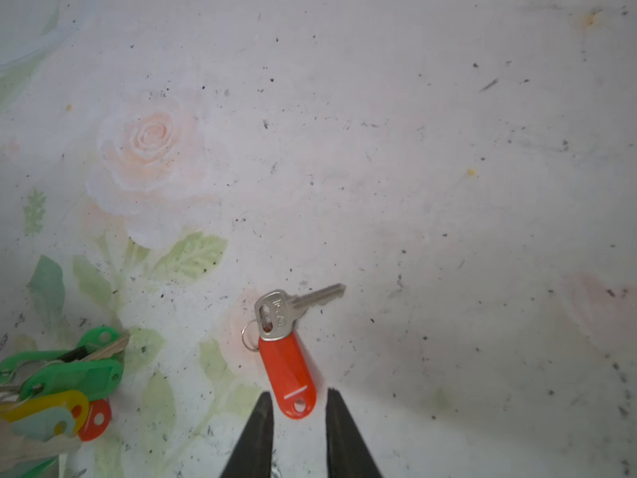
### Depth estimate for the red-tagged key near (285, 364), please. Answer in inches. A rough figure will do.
about 6 in

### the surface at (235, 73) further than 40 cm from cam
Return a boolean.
false

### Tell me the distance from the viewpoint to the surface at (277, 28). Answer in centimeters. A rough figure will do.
about 19 cm

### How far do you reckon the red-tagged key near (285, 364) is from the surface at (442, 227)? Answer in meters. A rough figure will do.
about 0.11 m

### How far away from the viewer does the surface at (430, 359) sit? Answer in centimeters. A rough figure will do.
about 14 cm

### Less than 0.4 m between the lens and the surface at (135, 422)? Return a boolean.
true

